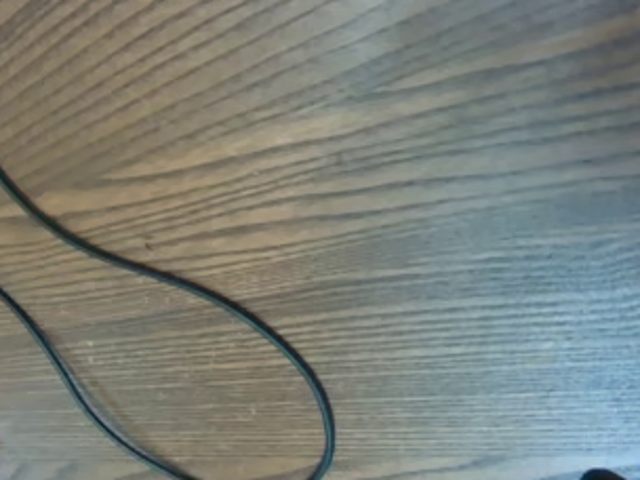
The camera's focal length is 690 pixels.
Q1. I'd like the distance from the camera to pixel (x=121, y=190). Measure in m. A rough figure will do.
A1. roughly 0.31 m

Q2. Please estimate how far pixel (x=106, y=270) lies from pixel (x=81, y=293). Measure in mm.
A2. roughly 26 mm

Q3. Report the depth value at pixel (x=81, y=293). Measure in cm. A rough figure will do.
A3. roughly 35 cm

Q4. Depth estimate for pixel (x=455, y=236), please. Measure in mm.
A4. roughly 268 mm

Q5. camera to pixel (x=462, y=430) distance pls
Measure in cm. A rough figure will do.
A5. roughly 30 cm

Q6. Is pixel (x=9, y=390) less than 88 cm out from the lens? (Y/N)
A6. Y

